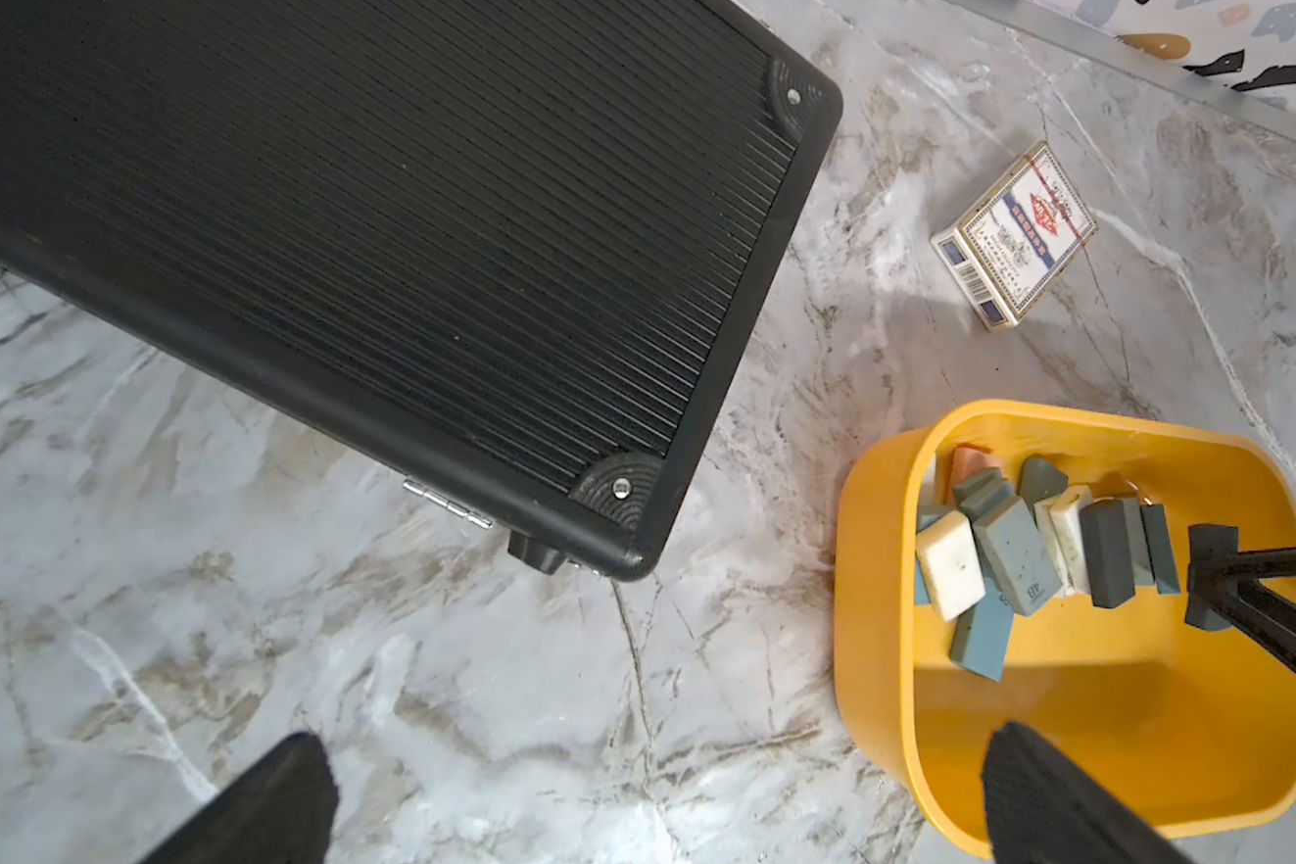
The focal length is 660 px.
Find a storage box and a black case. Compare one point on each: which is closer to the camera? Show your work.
Storage box: pixel (1025, 227), depth ~ 35.1 cm
Black case: pixel (241, 48), depth ~ 19.6 cm
Compare the depths: 19.6 < 35.1
Closer: black case
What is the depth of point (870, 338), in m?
0.33
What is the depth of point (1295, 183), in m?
0.47
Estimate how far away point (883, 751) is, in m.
0.26
